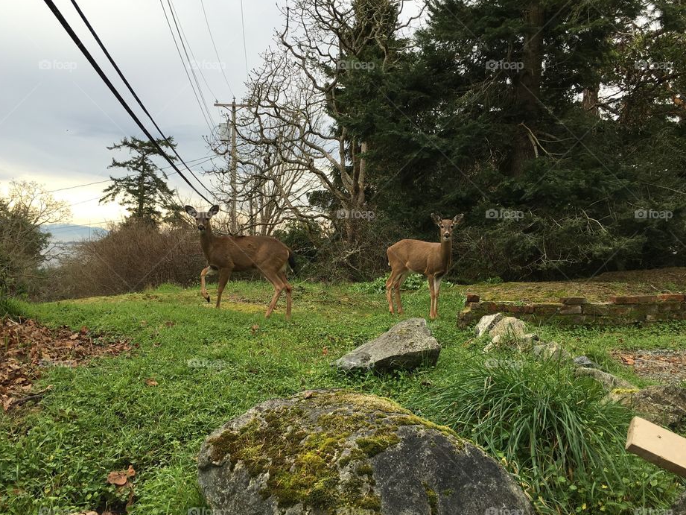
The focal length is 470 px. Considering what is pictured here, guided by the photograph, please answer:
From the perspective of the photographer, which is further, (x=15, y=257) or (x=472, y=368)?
(x=15, y=257)

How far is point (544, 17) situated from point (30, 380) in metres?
15.3

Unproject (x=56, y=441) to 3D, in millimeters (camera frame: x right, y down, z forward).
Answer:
(-2554, 1639, 4148)

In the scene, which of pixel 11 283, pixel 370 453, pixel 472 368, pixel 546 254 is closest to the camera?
pixel 370 453

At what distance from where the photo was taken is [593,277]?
42.2 feet

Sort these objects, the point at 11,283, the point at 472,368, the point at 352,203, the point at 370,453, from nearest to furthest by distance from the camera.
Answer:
1. the point at 370,453
2. the point at 472,368
3. the point at 11,283
4. the point at 352,203

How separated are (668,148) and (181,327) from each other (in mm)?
14747

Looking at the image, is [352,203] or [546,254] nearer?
[546,254]

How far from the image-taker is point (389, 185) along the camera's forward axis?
15935 millimetres

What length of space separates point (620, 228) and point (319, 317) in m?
8.53

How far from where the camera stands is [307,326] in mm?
8889

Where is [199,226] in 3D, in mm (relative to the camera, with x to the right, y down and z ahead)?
(-3099, -657, 10077)

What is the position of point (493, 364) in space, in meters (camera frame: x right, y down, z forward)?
(1.30, 0.93, 4.06)

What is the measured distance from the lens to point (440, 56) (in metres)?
14.8

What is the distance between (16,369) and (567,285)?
1047 centimetres

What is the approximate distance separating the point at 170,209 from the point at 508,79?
58.7 ft

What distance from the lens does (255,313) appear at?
32.9 feet

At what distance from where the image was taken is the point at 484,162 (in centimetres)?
1478

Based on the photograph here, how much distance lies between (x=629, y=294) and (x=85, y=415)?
10.5 m

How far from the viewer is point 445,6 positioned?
14667 mm

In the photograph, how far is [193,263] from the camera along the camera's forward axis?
1952 cm

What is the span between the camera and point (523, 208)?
42.7 ft

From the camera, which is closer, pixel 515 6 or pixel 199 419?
pixel 199 419
